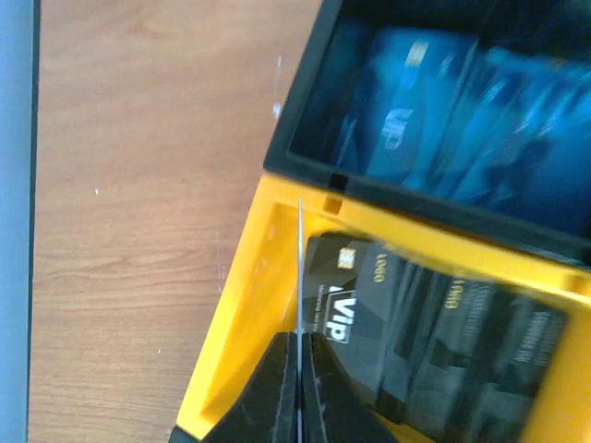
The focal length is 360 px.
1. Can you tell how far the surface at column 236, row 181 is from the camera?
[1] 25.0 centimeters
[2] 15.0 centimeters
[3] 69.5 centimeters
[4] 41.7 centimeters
1
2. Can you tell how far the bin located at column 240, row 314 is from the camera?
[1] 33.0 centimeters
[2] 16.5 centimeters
2
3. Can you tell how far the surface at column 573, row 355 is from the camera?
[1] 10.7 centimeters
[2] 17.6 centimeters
2
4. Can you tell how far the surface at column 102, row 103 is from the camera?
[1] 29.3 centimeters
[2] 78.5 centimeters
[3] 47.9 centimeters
1
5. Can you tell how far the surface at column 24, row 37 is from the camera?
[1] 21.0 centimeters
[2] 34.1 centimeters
2
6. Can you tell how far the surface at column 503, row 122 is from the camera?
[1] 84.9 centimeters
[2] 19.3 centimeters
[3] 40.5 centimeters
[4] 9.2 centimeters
2
